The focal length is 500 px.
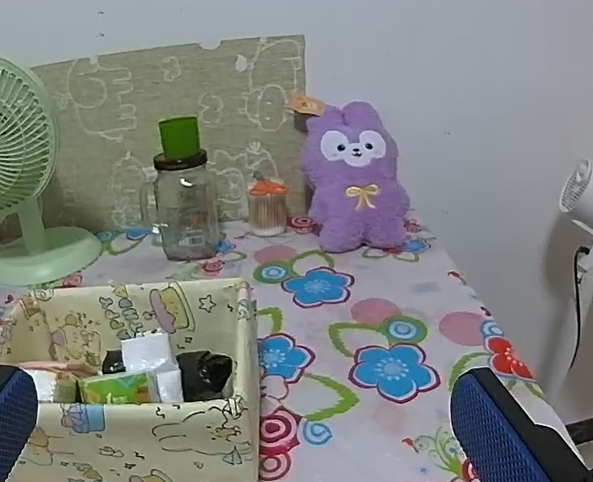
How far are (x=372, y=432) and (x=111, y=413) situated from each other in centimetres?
20.1

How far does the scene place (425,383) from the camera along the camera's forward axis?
16.43 inches

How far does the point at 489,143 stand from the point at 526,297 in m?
0.327

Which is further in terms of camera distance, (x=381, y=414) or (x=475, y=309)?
(x=475, y=309)

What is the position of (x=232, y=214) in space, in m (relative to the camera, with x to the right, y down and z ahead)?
(-0.103, -0.043, 0.801)

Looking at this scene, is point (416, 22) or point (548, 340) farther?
point (548, 340)

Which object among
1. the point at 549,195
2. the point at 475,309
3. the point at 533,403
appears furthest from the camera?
the point at 549,195

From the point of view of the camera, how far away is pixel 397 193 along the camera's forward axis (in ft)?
2.212

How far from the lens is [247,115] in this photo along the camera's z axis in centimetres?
74.2

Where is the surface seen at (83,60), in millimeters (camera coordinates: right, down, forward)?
(-322, -278, 682)

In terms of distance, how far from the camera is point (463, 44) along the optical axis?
72.0cm

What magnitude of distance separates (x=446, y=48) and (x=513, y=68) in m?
0.126

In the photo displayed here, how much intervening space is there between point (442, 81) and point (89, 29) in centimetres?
55.4

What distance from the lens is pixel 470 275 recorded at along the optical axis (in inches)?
34.56

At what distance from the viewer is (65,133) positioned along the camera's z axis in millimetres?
724

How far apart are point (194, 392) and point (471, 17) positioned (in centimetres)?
67.9

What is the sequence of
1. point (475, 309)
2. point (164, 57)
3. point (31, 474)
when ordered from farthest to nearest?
point (164, 57) → point (475, 309) → point (31, 474)

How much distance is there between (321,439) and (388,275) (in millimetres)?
279

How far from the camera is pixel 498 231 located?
0.850 meters

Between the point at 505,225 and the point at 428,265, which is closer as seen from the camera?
the point at 428,265

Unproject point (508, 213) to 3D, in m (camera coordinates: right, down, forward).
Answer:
(0.380, -0.047, 0.839)

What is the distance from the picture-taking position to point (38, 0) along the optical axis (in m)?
0.633

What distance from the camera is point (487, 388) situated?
101 mm
